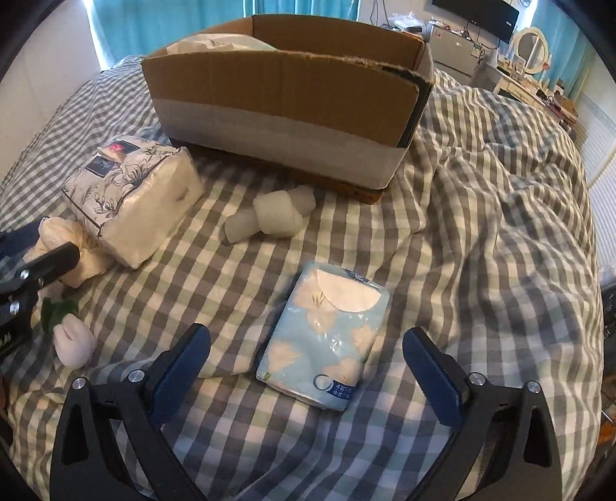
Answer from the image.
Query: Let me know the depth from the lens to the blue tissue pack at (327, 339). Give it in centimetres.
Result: It's roughly 11.5 centimeters from the lens.
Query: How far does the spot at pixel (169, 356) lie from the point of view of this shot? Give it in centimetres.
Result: Somewhere near 7.3 centimeters.
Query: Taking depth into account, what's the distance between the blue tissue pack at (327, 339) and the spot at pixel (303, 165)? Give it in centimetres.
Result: Just about 11.5 centimeters.
